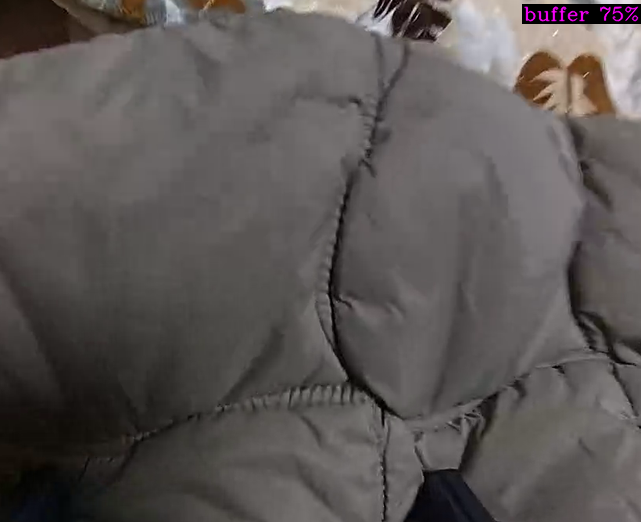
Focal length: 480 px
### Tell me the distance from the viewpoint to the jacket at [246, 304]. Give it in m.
Approximately 0.094 m.

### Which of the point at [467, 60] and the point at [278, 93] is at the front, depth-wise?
The point at [278, 93].

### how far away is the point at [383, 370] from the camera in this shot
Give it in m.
Approximately 0.103 m.

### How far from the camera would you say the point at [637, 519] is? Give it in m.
Approximately 0.094 m.

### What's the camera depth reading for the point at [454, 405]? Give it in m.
Approximately 0.115 m.

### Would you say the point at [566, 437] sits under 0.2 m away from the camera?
Yes.

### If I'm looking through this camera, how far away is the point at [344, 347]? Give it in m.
Approximately 0.101 m.

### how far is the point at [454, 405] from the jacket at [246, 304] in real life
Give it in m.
Approximately 0.060 m.

